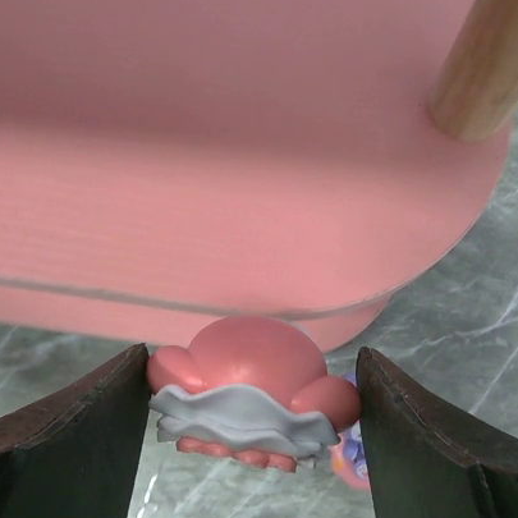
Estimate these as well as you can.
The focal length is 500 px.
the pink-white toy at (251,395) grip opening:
0.04 m
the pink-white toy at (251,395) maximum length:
0.06 m
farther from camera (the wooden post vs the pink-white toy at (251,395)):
the wooden post
